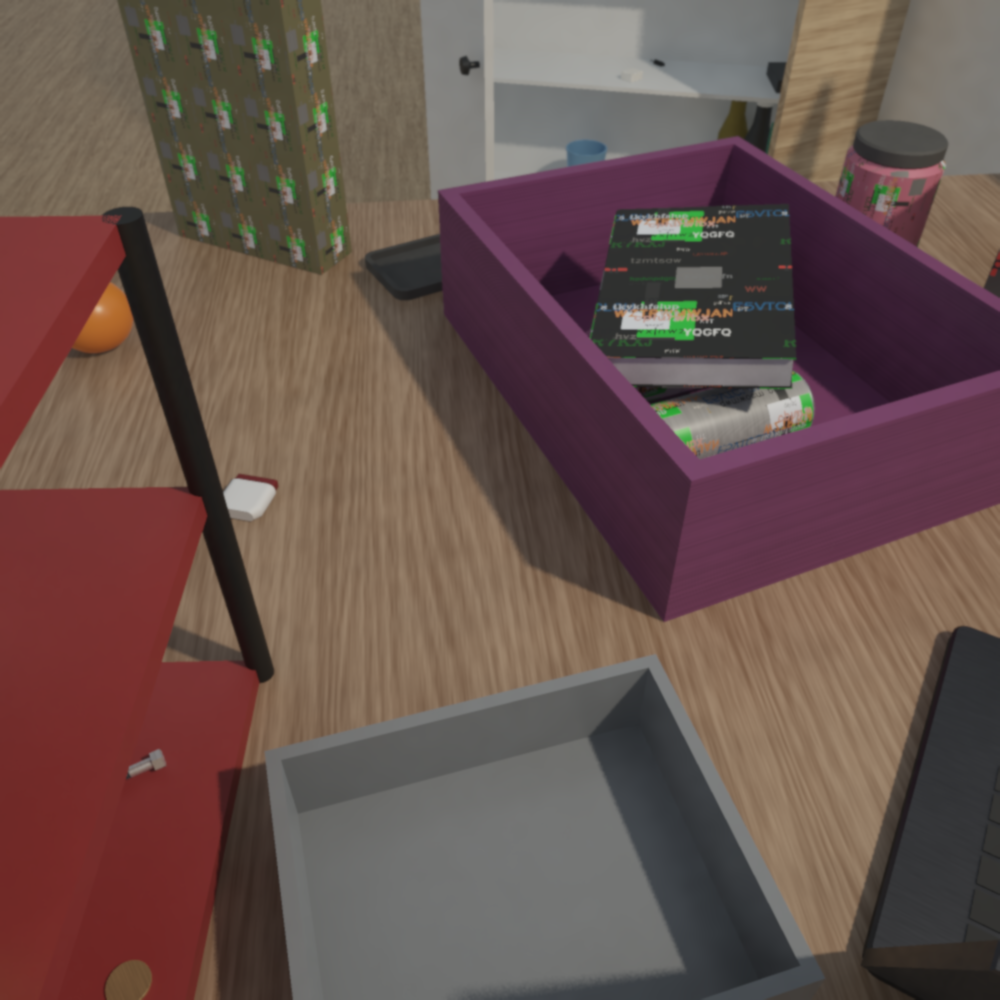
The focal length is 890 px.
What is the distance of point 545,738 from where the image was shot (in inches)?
19.22

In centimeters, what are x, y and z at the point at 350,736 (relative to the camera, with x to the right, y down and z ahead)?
(-7.4, 11.7, 44.0)

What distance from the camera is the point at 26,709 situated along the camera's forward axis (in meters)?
0.340

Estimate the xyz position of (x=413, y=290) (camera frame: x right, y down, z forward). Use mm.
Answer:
(-82, -199, 847)

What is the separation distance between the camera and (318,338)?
2.637ft

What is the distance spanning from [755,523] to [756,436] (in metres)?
0.135

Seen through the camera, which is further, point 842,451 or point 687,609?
point 687,609

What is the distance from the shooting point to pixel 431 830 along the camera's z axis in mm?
460

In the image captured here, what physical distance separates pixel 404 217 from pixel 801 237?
0.429 m

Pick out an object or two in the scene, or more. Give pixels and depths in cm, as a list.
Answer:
- book (699, 297): 65.3 cm
- coin (129, 981): 39.7 cm

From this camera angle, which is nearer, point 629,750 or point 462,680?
point 629,750

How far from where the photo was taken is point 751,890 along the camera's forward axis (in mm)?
396

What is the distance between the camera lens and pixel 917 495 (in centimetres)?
58.9

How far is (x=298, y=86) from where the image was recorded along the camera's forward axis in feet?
2.528

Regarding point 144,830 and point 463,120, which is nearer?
point 144,830

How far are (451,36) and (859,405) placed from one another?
107.3cm

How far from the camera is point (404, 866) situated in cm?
44.6

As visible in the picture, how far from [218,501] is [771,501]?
0.311 meters
